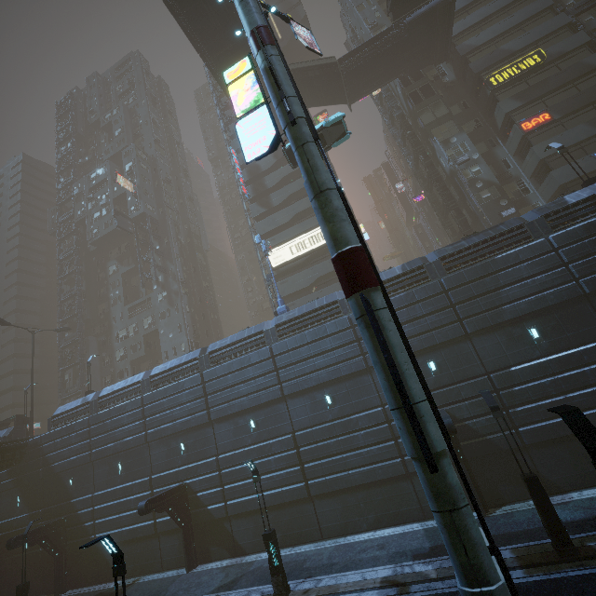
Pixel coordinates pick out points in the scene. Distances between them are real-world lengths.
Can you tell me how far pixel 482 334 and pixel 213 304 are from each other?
143ft

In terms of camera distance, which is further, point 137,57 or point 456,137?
point 137,57

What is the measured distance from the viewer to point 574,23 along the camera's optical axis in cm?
2966

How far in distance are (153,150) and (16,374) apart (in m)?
47.4

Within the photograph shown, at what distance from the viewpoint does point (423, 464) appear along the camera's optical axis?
559 centimetres

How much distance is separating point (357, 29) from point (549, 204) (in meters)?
41.8

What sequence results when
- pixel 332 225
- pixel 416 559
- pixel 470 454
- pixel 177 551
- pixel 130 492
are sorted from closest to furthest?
pixel 332 225 → pixel 416 559 → pixel 470 454 → pixel 177 551 → pixel 130 492

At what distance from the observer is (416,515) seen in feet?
52.7

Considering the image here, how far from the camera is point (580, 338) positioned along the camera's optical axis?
50.4 ft

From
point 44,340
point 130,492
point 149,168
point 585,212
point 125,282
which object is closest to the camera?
point 585,212

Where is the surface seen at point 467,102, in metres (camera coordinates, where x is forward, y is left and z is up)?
(33.50, -19.11, 21.93)

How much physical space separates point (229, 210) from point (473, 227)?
60.5m

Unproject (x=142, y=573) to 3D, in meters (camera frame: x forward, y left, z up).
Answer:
(20.81, 10.83, -19.22)

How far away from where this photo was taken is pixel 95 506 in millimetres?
23625

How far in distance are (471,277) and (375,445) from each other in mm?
11387

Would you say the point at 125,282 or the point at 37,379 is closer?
the point at 125,282

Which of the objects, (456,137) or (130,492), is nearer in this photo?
(130,492)

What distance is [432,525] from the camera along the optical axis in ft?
49.6

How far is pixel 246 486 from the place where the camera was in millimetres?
19469

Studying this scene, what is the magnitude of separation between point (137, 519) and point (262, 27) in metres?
29.7

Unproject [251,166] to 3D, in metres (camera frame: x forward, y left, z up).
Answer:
(41.34, 6.40, 18.28)

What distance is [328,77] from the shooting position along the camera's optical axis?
32.9 meters

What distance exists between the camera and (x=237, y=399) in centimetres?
2123
